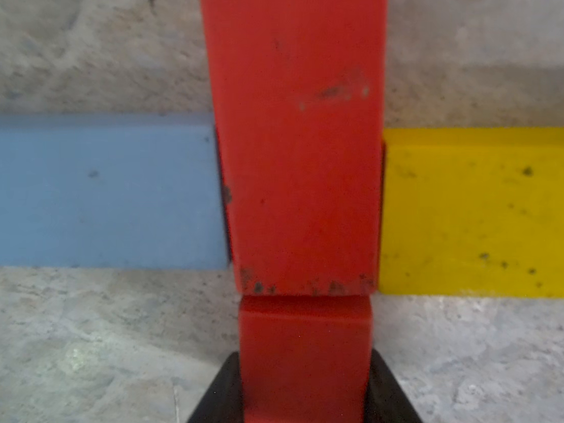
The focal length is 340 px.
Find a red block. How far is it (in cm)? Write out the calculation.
Location: (307, 366)
Opposite edges: (241, 377), (368, 377)
Apparent size = 368 - 241 = 127 px
Real size ~ 2.9 cm
Distance from the camera = focal length * real size / apparent size = 340 * 2.9 / 127 = 7.8 cm
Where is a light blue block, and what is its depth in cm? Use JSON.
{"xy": [69, 192], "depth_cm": 6.7}
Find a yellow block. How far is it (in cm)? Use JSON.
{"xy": [559, 213], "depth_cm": 6.3}
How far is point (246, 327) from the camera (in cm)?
7.3
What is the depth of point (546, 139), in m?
0.063
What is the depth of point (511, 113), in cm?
6.9
